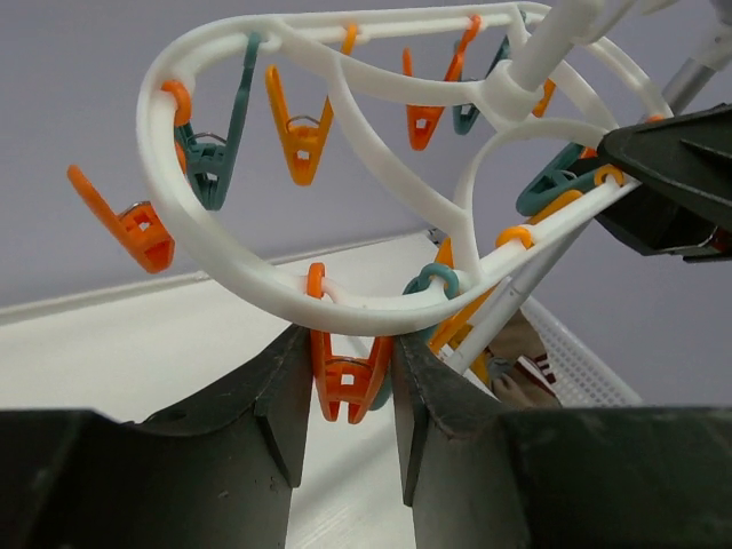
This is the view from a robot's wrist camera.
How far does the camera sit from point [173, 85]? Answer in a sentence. The depth of point [173, 85] is 13.5cm.
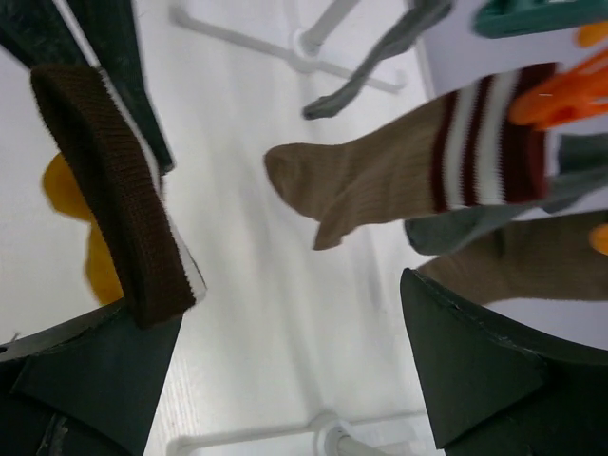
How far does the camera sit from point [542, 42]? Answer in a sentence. The depth of point [542, 42] is 52.8cm.
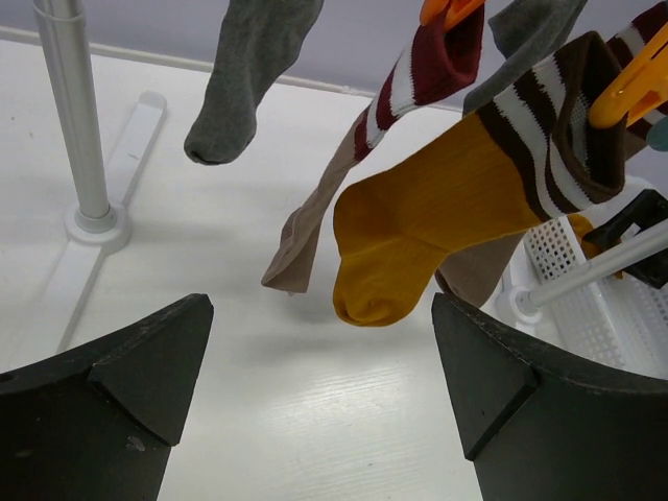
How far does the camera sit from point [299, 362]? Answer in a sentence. The depth of point [299, 362] is 43.5cm.
